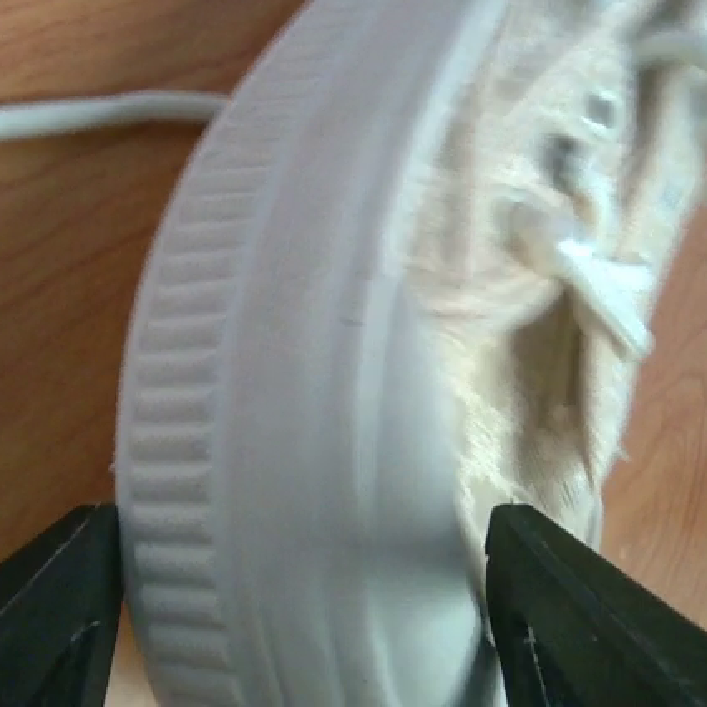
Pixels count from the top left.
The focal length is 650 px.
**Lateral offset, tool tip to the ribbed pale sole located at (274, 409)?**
0.004 metres left

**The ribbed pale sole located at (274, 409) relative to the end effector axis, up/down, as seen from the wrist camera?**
0.025 metres up

